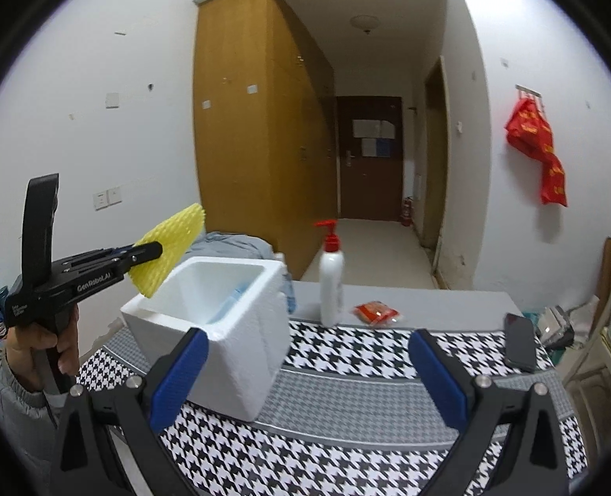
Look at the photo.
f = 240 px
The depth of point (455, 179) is 1.54 meters.
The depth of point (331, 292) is 0.41 meters.
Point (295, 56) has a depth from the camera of 1.57 meters.
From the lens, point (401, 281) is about 2.02 meters away.
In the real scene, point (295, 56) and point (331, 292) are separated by 2.07 meters, point to point.
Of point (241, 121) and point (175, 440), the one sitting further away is point (241, 121).
